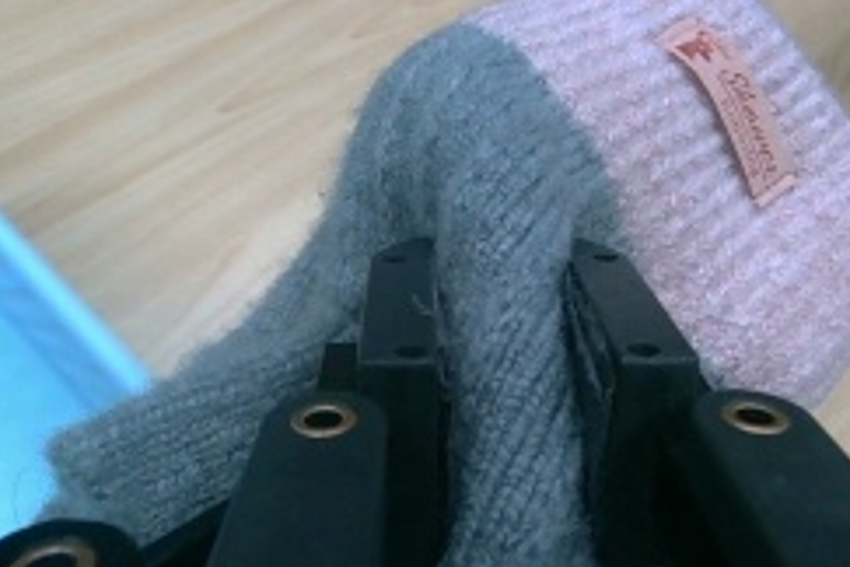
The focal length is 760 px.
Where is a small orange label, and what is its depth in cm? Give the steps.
Position in the image: (690, 40)
Edge pixels: (684, 23), (785, 191)
Size in the image = √((785 - 684)² + (191 - 23)²) = 196 px
Actual size ≈ 3.5 cm
Distance from the camera = focal length · actual size / size in the image = 760 · 3.5 / 196 = 13.6 cm
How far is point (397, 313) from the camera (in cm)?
9.0
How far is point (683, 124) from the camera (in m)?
0.125
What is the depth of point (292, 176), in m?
0.309
